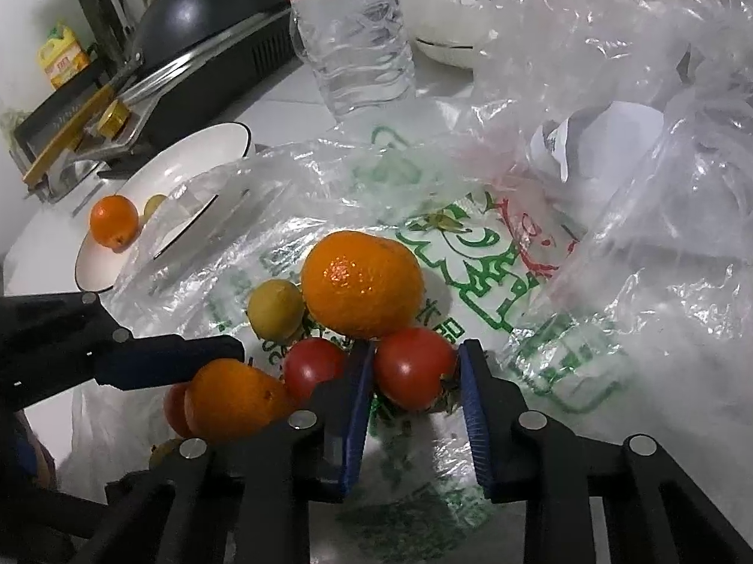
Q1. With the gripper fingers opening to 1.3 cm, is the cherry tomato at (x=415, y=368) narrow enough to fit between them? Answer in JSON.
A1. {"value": false}

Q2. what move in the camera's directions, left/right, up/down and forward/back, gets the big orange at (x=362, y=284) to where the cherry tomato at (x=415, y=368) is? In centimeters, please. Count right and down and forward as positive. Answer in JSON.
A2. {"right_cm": 1.7, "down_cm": 2.5, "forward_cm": -0.9}

